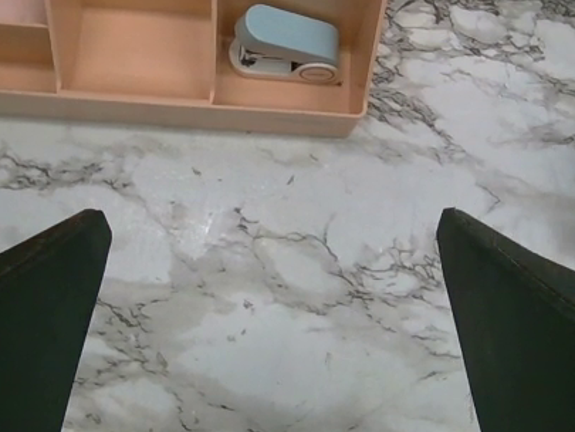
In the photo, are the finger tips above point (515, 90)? no
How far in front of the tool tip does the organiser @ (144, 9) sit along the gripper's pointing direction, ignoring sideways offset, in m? 0.184 m
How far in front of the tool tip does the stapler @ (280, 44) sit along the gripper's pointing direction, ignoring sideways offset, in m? 0.156 m
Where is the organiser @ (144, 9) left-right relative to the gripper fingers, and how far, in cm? left: 8.1 cm
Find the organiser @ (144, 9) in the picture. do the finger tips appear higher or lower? lower
